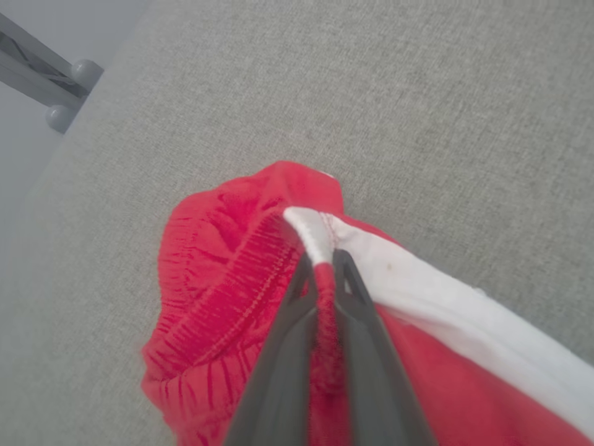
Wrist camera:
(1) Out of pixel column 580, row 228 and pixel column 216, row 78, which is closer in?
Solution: Pixel column 580, row 228
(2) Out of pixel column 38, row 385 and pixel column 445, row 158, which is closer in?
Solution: Pixel column 445, row 158
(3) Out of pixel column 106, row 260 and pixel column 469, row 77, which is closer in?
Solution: Pixel column 469, row 77
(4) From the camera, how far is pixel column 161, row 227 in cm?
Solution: About 16.8 cm
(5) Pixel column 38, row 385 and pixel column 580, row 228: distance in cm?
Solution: About 27.1 cm
